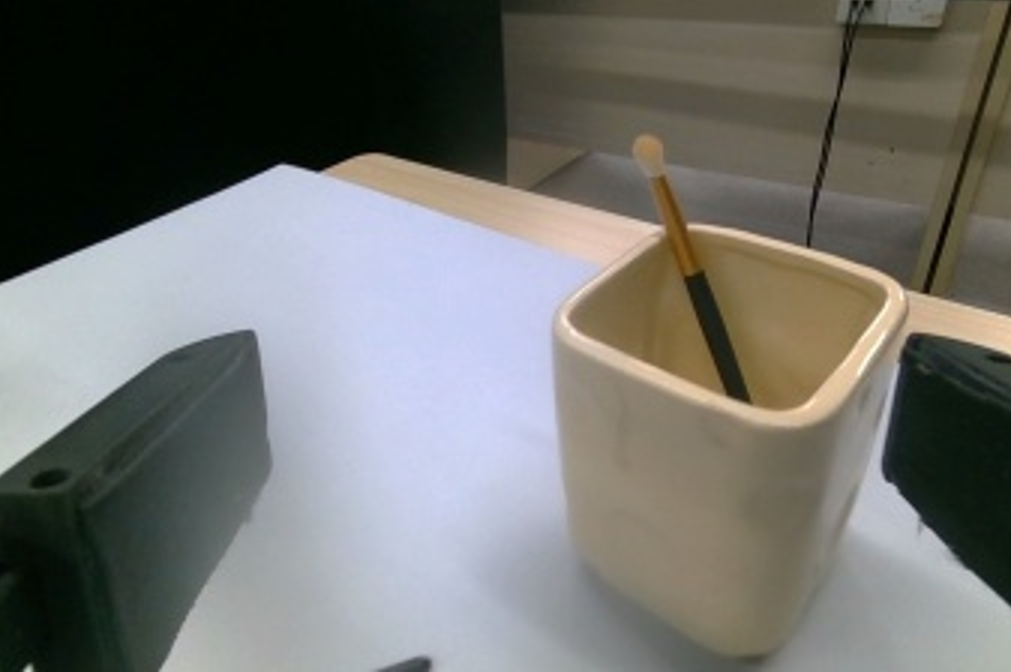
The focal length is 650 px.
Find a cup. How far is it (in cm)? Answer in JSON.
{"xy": [718, 448], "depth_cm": 16.0}
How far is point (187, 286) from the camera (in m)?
0.46
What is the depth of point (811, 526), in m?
0.17
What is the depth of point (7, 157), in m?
0.78
